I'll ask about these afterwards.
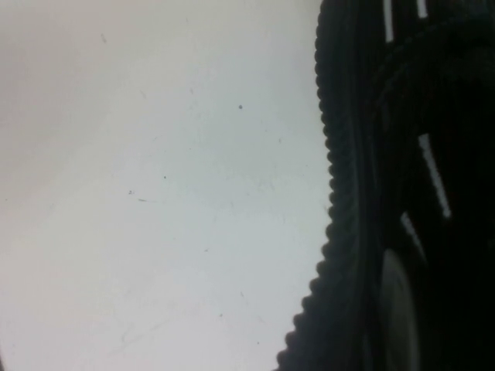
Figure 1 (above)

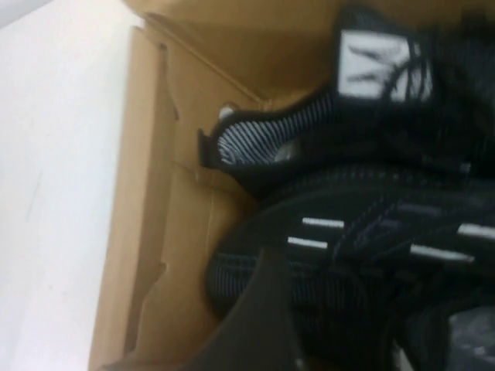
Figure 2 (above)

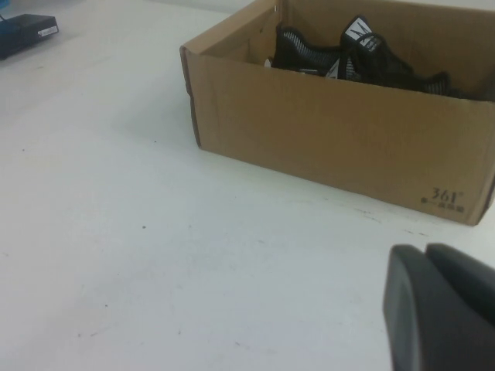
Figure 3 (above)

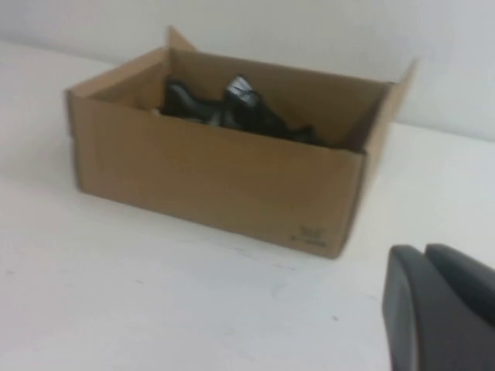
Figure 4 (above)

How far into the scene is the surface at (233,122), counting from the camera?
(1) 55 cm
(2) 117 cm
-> (1) 55 cm
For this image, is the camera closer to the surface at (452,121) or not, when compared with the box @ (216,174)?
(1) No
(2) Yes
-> (1) No
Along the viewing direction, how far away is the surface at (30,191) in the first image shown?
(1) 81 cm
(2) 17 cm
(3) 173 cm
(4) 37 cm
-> (4) 37 cm
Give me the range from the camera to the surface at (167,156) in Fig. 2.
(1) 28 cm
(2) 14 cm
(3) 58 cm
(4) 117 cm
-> (1) 28 cm
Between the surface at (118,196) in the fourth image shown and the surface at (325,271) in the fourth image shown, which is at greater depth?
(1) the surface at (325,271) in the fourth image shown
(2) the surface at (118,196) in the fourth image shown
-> (2) the surface at (118,196) in the fourth image shown
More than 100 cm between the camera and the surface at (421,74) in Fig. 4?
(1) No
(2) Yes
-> (1) No
